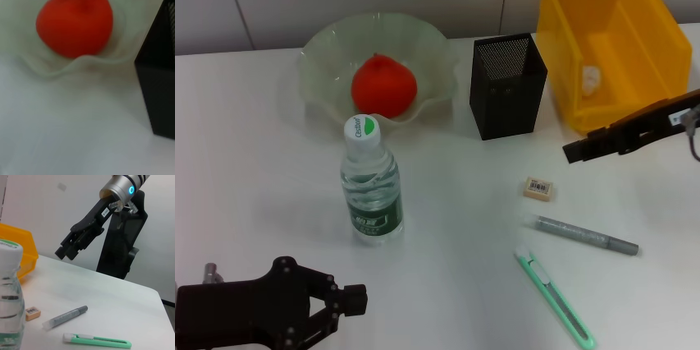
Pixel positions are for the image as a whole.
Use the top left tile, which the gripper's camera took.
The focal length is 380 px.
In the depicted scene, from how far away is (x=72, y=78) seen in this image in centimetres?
41.9

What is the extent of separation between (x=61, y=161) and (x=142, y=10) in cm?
19.5

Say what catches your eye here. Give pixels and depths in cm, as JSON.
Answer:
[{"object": "plate", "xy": [16, 6], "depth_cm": 46.0}]

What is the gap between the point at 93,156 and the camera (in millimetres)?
359

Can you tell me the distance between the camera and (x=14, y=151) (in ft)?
1.26

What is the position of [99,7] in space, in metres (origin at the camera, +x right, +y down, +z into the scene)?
(0.013, -0.082, 0.395)

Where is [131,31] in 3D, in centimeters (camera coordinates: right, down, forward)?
(4.9, -6.2, 43.3)

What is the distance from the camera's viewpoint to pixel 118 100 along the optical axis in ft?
1.27

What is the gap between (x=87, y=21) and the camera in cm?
38.6

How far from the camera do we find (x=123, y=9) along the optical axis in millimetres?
454

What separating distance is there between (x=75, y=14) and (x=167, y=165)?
169 mm

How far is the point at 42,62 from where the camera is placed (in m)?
0.40

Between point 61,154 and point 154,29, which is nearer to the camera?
point 154,29

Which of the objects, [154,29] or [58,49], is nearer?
[154,29]

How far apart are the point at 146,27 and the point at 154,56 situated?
4.94 inches

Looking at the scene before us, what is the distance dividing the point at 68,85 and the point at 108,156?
0.318ft

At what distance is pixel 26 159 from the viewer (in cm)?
37.5

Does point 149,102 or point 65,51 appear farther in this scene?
point 65,51
